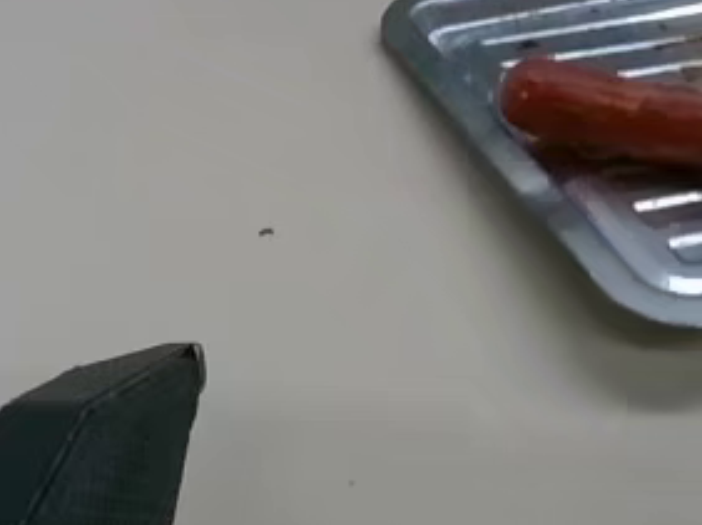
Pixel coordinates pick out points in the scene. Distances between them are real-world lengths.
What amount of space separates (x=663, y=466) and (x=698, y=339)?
29 mm

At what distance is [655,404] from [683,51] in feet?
0.370

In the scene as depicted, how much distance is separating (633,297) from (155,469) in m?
0.084

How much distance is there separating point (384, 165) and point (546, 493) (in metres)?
0.080

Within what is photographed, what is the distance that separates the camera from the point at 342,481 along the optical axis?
125mm

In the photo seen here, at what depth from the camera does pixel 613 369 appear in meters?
0.144

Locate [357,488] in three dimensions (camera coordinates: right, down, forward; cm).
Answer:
(0.1, 2.9, 12.4)

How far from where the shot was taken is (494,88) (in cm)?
21.0

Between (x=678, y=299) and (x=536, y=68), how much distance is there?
60mm

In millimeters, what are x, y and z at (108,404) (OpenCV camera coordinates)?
(-19, 11, 79)

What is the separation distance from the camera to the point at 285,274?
162 millimetres

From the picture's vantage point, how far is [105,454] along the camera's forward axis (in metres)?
0.078

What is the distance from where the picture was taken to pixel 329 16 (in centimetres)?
23.0

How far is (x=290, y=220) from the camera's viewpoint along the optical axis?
174 mm

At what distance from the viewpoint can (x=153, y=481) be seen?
0.294 feet

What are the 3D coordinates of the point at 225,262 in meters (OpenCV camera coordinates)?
(-0.020, 0.001, 0.165)

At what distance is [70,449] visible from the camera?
72 millimetres
